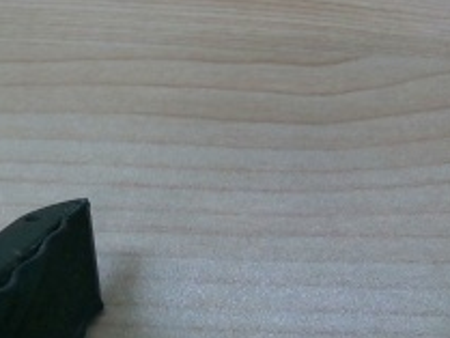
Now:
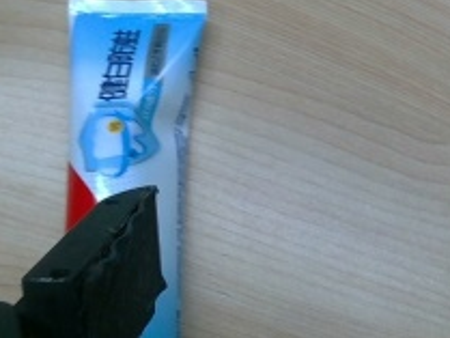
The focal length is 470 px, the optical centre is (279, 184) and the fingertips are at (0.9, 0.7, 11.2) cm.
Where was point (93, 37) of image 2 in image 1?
out of view
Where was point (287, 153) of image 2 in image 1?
[84, 151]
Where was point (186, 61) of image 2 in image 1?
out of view
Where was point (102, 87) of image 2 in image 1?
out of view
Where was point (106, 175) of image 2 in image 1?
out of view
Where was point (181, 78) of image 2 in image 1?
out of view
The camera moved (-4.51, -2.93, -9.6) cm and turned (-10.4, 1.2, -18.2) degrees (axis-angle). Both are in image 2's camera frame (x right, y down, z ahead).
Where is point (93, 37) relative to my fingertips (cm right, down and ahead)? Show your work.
In image 1: out of view, so can't triangulate
Depth by eye ≈ 19.0 cm
Right of the camera = (x - centre x) · depth / focal length = (93 - 279) · 19.0 / 470 = -7.5 cm
Down from the camera = (y - centre y) · depth / focal length = (37 - 184) · 19.0 / 470 = -5.9 cm
From the fingertips = (right, down, depth) - fingertips = (-7.5, -5.9, 19.0) - (0.9, 0.7, 11.2) = (-8.4, -6.6, 7.8) cm
Between the fingers? no
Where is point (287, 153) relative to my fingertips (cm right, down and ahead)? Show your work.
In image 1: (84, 151)
Lens distortion: small
With the camera's turn undone = (84, 151) rotated by (10.4, -1.2, 18.2) degrees = (99, -1)
Shift in x = 99 - 287 = -188 px
Pixels from centre = 99 - 279 = -180 px
Depth = (focal length · move right - pixels from centre · move ahead) / shift = (470 · (-4.51) - (-180) · (-9.6)) / (-188) = (-2119.7 - 1728) / (-188) = -3847.7 / (-188) = 20.5 cm
Right of the camera = (x - centre x) · depth / focal length = (287 - 279) · 20.5 / 470 = 0.3 cm
Down from the camera = (y - centre y) · depth / focal length = (153 - 184) · 20.5 / 470 = -1.4 cm
From the fingertips = (right, down, depth) - fingertips = (0.3, -1.4, 20.5) - (0.9, 0.7, 11.2) = (-0.6, -2.1, 9.3) cm
Between the fingers? no
